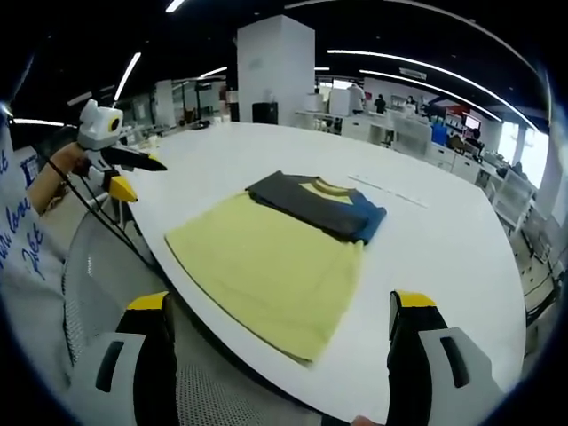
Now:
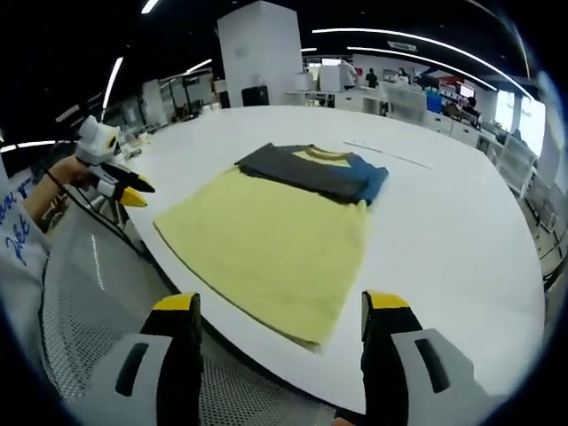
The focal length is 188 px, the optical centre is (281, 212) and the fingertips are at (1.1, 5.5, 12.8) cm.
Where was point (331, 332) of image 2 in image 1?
[323, 353]
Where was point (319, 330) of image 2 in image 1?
[313, 350]
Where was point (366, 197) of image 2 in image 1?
[363, 237]
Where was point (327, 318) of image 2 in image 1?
[320, 341]
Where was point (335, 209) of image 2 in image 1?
[334, 247]
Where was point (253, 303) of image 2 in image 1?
[257, 323]
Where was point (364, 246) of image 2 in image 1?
[357, 282]
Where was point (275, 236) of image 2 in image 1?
[280, 267]
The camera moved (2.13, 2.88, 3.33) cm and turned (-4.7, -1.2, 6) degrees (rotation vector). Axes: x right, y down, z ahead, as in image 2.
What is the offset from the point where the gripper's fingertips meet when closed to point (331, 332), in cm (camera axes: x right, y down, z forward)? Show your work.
Same point in image 1: (323, 353)
Lens distortion: too large to triangulate
Depth by eye ≈ 16.0 cm
Right of the camera ≈ 5.2 cm
Down from the camera ≈ 12.4 cm
Offset = (right, down, depth) - fingertips = (5.2, 12.4, 16.0) - (1.1, 5.5, 12.8) = (4.1, 6.9, 3.2) cm
Between the fingers? no
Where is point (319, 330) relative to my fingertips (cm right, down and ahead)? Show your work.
Same point in image 1: (313, 350)
Lens distortion: too large to triangulate
Depth by eye ≈ 16.4 cm
Right of the camera ≈ 3.9 cm
Down from the camera ≈ 12.2 cm
Offset = (right, down, depth) - fingertips = (3.9, 12.2, 16.4) - (1.1, 5.5, 12.8) = (2.8, 6.7, 3.6) cm
Between the fingers? no
